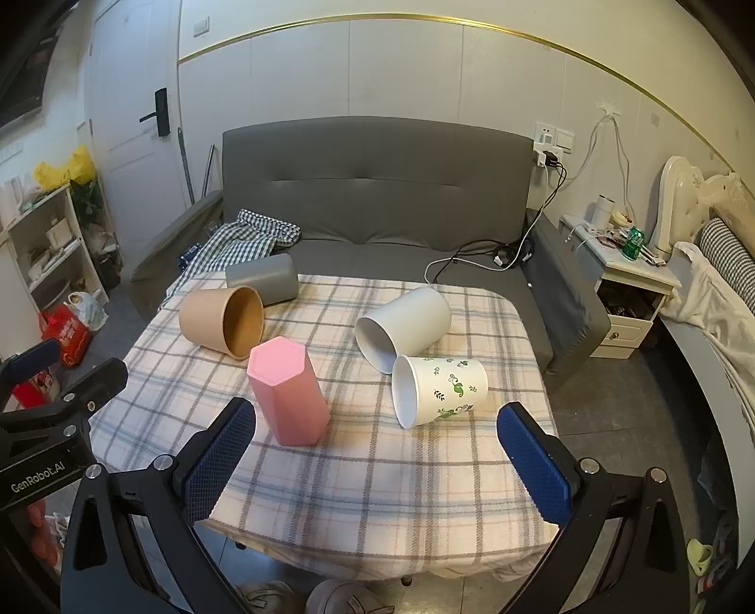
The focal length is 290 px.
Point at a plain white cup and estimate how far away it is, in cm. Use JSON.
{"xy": [403, 326], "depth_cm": 30.4}
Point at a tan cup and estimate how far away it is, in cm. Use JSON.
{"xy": [222, 321], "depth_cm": 28.7}
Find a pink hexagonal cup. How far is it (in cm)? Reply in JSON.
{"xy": [289, 392], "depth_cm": 21.2}
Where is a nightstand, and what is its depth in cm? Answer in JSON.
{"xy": [617, 274], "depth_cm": 71.8}
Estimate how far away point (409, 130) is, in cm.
80.0
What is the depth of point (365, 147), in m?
0.850
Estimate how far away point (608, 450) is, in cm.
68.7
